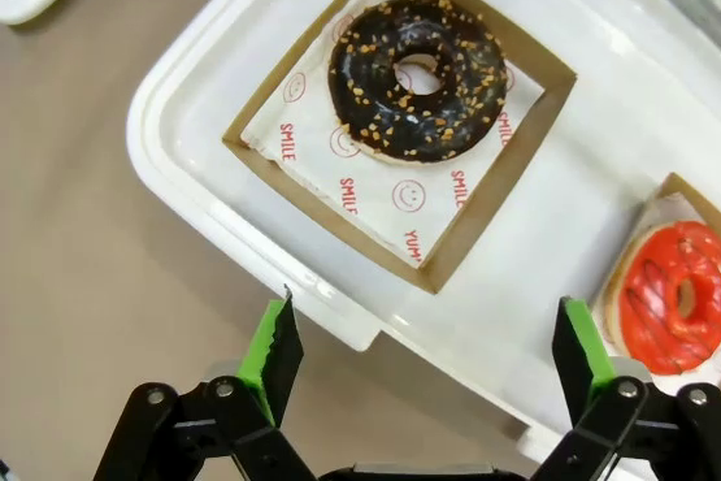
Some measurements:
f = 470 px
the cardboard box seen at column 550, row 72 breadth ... 13.2 centimeters.
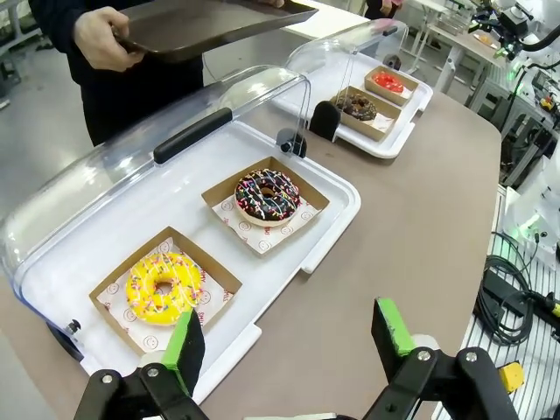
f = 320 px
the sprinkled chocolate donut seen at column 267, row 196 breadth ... 8.9 centimeters.
